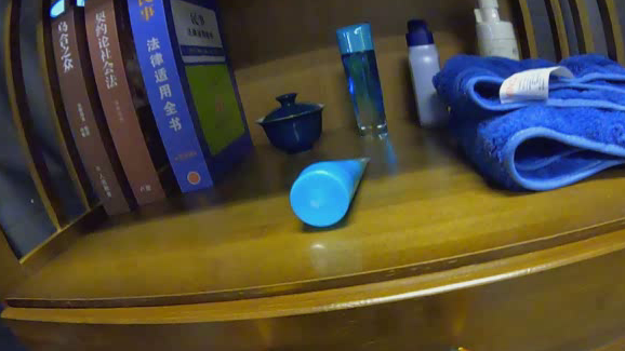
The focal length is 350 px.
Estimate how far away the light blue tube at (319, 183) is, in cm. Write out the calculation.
Physical span ≈ 3.0 cm
Edges: (300, 175), (352, 198)
Span in the image = √((352 - 300)² + (198 - 175)²) = 57 px
Distance from the camera = focal length · physical span / span in the image = 350 · 3.0 / 57 = 18.4 cm
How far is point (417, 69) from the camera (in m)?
0.335
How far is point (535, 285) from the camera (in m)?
0.128
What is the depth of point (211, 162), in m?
0.325
